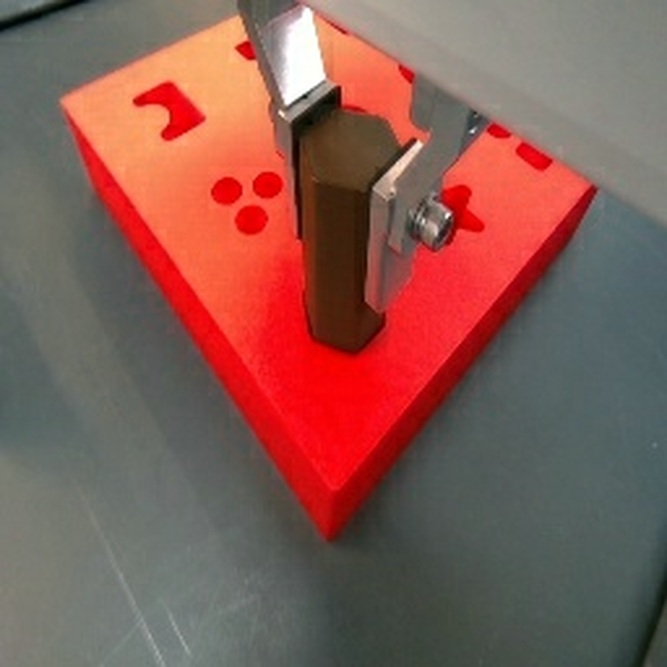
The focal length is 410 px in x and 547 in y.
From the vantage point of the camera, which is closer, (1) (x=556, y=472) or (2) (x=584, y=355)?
(1) (x=556, y=472)

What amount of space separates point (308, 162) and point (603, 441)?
0.179 meters

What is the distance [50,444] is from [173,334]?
2.60 inches

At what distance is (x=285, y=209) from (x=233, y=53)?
0.112 m

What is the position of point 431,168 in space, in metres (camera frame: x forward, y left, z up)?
(0.100, -0.026, 0.031)

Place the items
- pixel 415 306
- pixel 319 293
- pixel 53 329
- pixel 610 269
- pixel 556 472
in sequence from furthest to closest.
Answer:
pixel 610 269
pixel 53 329
pixel 556 472
pixel 415 306
pixel 319 293

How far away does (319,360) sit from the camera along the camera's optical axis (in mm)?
153

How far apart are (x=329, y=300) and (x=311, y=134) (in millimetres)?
42

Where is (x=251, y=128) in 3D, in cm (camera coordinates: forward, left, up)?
(21.5, 4.0, 8.1)

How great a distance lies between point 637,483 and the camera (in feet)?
0.622

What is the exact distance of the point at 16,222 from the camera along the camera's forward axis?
0.804 feet

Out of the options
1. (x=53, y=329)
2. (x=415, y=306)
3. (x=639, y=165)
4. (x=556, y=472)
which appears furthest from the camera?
(x=53, y=329)

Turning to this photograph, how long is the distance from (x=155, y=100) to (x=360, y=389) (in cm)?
17.3

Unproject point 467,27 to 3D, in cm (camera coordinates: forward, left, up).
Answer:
(6.2, -2.2, 3.6)

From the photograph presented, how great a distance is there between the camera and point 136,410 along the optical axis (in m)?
0.194

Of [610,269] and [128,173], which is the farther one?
[610,269]

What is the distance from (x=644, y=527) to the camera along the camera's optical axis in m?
0.180

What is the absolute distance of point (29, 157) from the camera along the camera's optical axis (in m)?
0.272

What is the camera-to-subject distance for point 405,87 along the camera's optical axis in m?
0.239

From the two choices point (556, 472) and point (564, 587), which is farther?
point (556, 472)

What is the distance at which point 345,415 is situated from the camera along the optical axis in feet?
0.470

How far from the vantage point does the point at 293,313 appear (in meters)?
0.162

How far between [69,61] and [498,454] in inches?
15.11
